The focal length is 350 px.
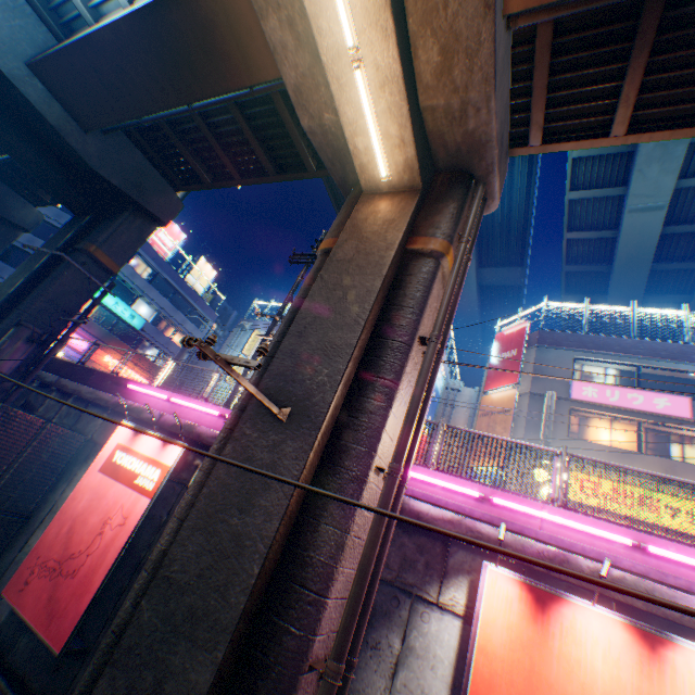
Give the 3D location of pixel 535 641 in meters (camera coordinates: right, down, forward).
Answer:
(2.59, 4.03, 4.77)

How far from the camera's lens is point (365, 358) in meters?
6.29

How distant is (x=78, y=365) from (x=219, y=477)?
485 inches

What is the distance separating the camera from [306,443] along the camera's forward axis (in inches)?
208

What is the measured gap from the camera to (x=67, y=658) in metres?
7.33

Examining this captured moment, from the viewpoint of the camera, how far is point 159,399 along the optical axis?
1136cm

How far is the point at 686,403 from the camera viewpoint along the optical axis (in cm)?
1552

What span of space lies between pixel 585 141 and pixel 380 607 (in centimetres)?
1131

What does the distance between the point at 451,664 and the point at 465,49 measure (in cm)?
1022

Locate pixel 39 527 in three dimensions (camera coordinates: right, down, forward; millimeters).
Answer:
(-8472, 4946, 9562)

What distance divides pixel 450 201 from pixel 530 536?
6.93 metres

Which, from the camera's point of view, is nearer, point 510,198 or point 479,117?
point 479,117

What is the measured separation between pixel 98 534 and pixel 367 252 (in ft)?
29.0

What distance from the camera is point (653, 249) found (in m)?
24.0

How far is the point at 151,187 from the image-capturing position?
1488 cm

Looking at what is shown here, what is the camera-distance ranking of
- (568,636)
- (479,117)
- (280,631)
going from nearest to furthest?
(280,631) < (568,636) < (479,117)

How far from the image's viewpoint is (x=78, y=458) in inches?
416

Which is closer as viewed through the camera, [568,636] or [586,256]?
[568,636]

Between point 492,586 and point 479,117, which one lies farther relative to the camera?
point 479,117

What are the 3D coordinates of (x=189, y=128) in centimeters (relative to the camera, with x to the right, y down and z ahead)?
(-589, -816, 1296)

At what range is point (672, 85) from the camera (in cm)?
748

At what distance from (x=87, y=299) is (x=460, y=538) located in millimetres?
16485

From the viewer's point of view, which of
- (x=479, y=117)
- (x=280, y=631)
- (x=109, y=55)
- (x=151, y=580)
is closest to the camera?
(x=280, y=631)
